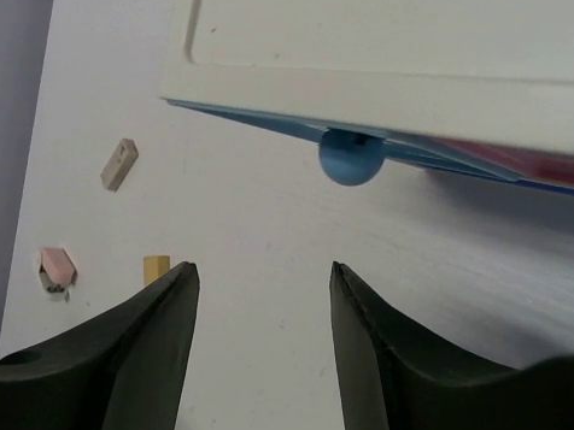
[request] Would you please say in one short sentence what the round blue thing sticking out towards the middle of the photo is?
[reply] It is a knob.
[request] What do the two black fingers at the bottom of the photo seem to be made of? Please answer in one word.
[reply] Plastic
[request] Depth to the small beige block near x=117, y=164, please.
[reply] 458 mm
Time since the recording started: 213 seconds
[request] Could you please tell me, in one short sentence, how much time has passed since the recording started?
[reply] 213 seconds have passed since the recording started.
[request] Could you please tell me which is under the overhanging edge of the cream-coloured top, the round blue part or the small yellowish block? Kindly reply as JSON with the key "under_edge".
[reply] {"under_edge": "round blue part"}
